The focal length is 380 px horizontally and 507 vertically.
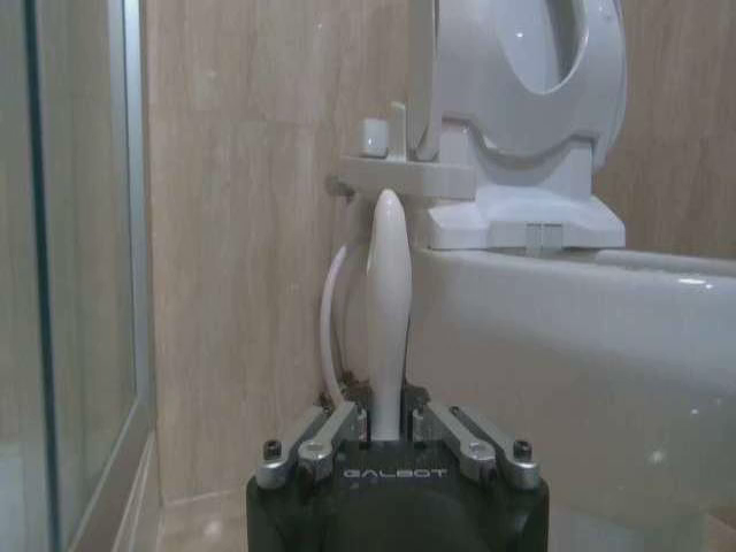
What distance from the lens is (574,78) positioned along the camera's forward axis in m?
0.620

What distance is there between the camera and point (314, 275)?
83.7cm

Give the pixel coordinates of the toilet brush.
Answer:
(388, 288)

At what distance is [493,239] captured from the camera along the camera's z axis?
21.81 inches

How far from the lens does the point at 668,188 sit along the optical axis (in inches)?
34.03

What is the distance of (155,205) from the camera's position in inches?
27.35

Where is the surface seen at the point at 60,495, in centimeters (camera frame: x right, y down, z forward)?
(-29.8, 15.7, 35.4)

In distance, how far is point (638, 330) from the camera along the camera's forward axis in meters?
0.305

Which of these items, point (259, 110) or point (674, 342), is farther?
point (259, 110)

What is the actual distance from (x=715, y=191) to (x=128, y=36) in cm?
117.3

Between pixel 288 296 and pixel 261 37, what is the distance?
0.403 meters

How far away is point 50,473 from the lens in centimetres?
33.7

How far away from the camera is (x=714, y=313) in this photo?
28.2cm

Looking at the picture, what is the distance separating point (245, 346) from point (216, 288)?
110 mm

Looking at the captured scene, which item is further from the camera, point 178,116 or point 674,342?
point 178,116

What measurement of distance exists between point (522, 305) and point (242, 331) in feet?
1.941

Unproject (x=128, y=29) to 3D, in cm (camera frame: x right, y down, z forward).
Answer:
(-41.5, -31.8, 63.4)

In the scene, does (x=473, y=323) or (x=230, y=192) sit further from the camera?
(x=230, y=192)
